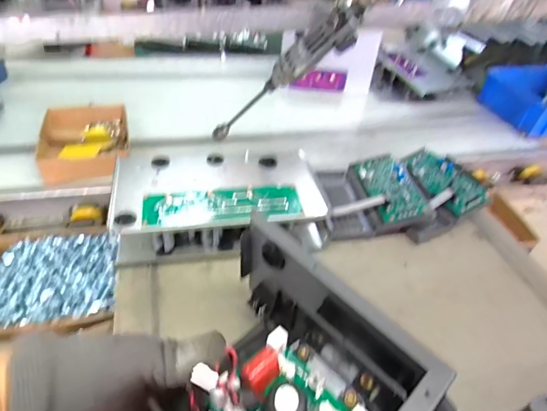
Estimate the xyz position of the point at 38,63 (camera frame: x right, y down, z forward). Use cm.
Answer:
(-54.7, -33.0, 84.5)

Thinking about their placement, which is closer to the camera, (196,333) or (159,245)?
(196,333)

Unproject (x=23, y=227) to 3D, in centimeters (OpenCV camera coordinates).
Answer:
(-39.1, 3.4, 57.2)

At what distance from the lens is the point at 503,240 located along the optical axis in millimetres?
591

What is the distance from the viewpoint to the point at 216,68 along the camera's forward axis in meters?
0.997

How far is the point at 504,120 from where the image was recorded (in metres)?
0.905

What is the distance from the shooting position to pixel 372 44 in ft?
2.802

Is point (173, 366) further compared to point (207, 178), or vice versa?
point (207, 178)

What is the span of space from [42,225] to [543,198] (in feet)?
3.327

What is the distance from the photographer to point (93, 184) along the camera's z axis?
1.948 ft

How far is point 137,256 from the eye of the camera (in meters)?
0.481

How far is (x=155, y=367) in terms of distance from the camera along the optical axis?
21.6cm

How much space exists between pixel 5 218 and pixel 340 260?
0.517 meters

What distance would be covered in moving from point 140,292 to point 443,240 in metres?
0.445

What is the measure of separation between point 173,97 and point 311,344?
0.830m

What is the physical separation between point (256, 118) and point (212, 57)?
0.246 m

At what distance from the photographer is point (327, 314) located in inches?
13.20

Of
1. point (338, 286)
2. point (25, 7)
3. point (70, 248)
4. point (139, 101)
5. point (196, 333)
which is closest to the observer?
point (338, 286)

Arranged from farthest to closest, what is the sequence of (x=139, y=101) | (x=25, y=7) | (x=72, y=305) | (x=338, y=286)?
(x=25, y=7), (x=139, y=101), (x=72, y=305), (x=338, y=286)

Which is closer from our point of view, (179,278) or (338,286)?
(338,286)

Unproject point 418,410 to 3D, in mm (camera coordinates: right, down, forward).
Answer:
(94, 133, 241)

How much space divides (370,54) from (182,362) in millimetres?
841

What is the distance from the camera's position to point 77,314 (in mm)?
468
